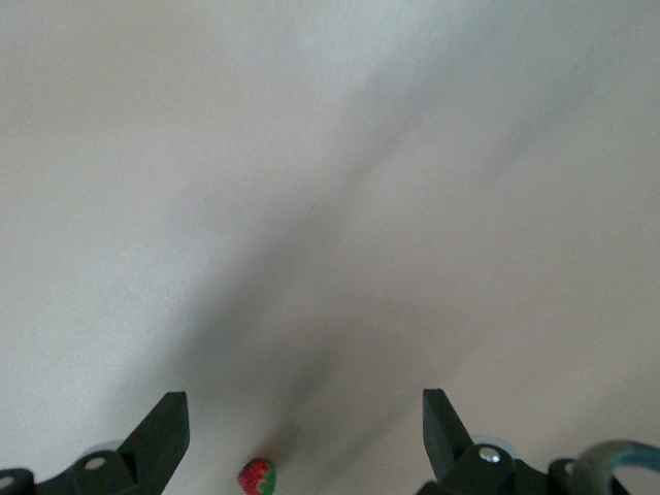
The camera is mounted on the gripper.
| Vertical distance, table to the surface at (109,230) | 0.0 cm. |
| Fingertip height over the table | 15.4 cm. |
